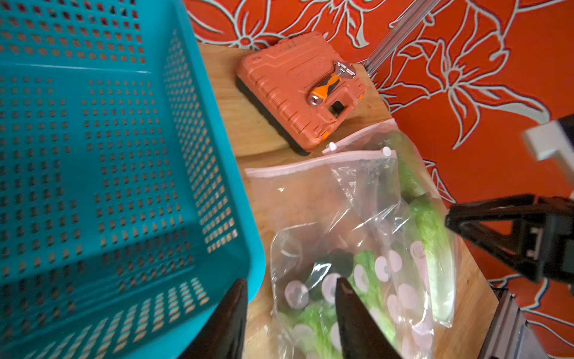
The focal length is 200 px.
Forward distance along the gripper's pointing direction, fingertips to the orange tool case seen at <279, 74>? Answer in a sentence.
Ignoring sideways offset, the orange tool case seen at <279, 74> is ahead of the fingertips along the gripper's pointing direction by 0.331 m.
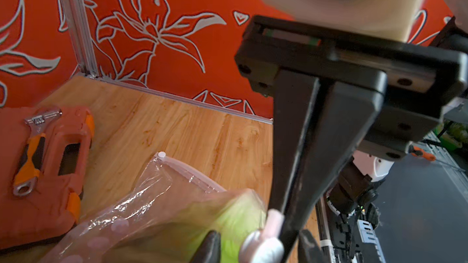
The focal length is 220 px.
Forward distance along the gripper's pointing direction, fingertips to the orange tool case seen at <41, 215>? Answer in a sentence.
Ignoring sideways offset, the orange tool case seen at <41, 215> is ahead of the fingertips along the gripper's pointing direction by 0.168 m.
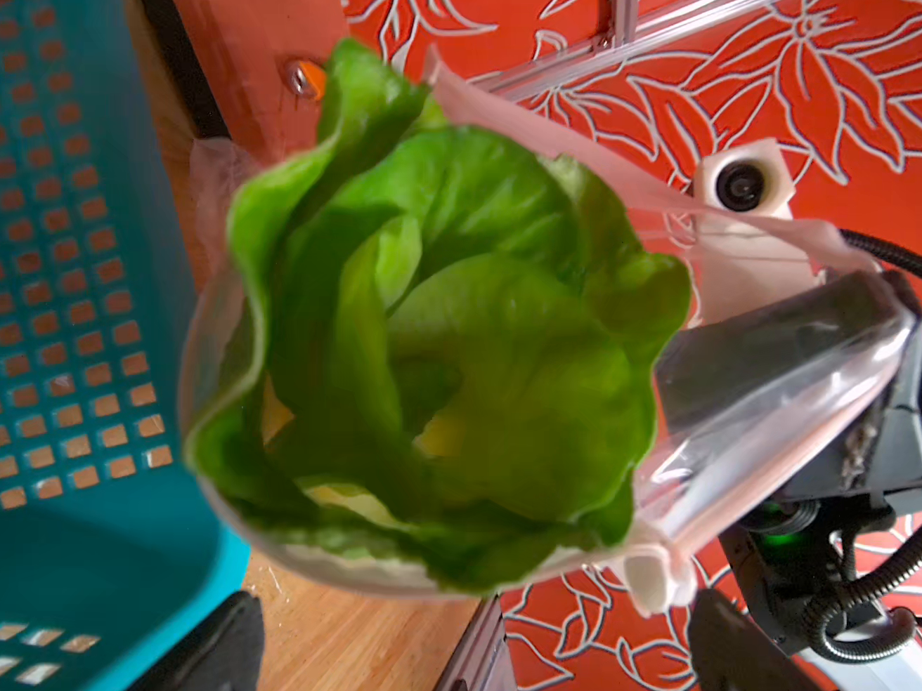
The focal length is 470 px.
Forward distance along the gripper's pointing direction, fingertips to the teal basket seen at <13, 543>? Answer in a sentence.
Ignoring sideways offset, the teal basket seen at <13, 543> is ahead of the fingertips along the gripper's pointing direction by 0.053 m.
